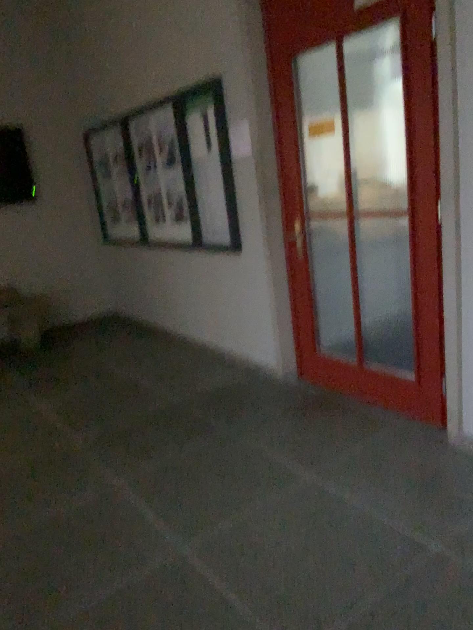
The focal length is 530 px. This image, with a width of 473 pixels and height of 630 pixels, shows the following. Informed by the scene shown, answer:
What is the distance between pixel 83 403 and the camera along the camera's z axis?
12.2 ft

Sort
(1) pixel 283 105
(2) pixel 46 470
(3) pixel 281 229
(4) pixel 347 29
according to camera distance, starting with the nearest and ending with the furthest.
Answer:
(4) pixel 347 29 → (2) pixel 46 470 → (1) pixel 283 105 → (3) pixel 281 229

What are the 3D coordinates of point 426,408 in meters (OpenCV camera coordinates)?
(0.98, 0.52, 2.72)

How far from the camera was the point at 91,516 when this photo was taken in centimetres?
238

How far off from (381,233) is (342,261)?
14.5 inches

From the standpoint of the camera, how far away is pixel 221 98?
3414 mm

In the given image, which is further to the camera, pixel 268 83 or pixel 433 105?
pixel 268 83

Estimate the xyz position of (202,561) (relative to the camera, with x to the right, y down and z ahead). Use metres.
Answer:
(-0.13, 0.96, 2.01)

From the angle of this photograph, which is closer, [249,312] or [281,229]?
[281,229]

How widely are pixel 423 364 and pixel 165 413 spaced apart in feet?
5.33

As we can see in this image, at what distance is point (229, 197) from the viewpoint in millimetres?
3605

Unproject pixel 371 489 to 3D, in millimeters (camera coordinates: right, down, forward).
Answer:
(600, 799, 2324)

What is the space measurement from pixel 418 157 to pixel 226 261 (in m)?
1.74

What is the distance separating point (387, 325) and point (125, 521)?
1.63 meters

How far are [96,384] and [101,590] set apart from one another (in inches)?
88.9

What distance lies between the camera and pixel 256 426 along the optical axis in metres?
3.06

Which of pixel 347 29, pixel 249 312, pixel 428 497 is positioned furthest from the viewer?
pixel 249 312

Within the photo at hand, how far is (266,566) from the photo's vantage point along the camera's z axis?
6.39 ft

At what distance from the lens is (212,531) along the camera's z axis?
218 cm

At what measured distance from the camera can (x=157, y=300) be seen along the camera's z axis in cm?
497

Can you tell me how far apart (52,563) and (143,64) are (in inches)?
140

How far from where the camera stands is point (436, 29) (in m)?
2.19

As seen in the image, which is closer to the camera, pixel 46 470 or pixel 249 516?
pixel 249 516
